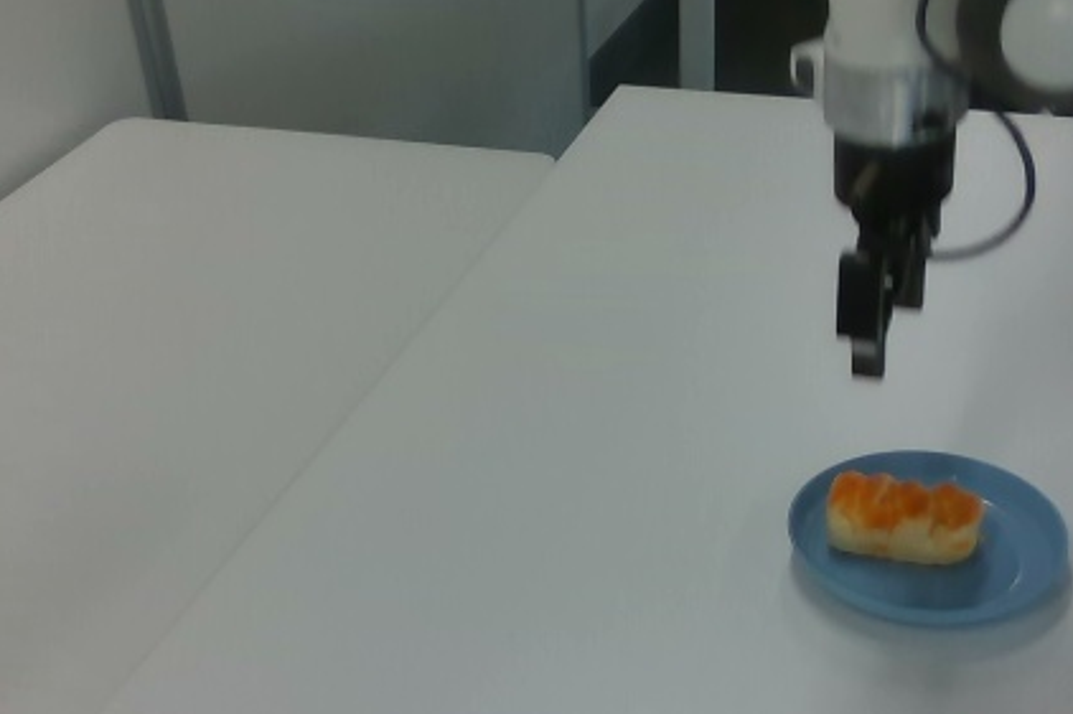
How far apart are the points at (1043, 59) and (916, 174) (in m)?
0.16
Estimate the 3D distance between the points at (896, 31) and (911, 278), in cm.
22.9
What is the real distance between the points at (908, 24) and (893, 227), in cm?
13.7
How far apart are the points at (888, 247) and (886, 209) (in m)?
0.03
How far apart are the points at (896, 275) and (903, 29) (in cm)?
16.6
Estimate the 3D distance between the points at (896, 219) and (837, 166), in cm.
5.0
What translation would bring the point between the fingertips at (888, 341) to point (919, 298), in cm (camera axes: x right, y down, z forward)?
2.6, -3.2, 1.9
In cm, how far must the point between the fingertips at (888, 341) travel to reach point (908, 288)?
4.7
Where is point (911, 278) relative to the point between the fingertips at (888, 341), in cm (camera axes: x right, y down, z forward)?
1.9, -4.6, 1.2
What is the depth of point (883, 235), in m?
0.98
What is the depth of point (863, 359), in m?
1.02
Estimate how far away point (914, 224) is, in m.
1.01
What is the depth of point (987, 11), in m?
0.80
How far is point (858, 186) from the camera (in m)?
0.97
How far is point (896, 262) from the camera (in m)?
1.00
